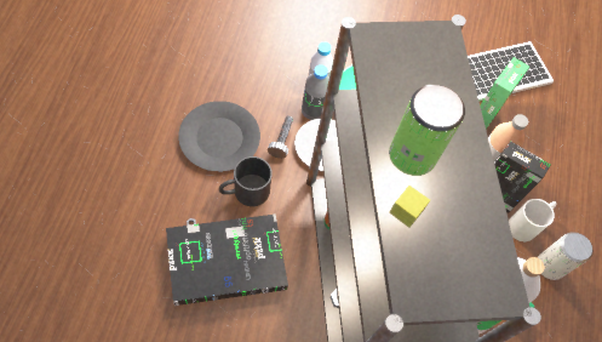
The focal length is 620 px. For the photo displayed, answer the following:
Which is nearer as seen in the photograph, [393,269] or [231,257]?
[393,269]

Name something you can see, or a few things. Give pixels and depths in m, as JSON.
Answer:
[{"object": "bolt", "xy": [279, 144], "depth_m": 1.413}, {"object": "plate", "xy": [218, 135], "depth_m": 1.461}]

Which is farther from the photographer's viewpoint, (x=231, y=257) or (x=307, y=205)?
(x=307, y=205)

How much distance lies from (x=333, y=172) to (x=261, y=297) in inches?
12.15

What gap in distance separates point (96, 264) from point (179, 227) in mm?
195

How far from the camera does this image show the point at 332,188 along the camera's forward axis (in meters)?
1.213

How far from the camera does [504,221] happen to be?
2.696ft

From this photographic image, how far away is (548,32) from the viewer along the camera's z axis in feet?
5.597

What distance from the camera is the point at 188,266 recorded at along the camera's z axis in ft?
4.175

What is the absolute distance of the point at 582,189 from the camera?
4.875ft

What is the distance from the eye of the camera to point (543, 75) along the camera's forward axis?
5.293 ft

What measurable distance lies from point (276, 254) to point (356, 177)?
1.149 ft

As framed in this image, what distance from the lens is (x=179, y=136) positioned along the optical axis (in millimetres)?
1438

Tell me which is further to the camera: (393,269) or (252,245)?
(252,245)

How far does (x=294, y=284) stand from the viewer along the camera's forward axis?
1.310 metres

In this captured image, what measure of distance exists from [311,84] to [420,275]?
2.370 ft

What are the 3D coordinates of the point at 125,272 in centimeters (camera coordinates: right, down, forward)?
(-37.5, 21.6, 128.6)

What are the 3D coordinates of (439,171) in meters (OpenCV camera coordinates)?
(0.186, 0.002, 0.848)
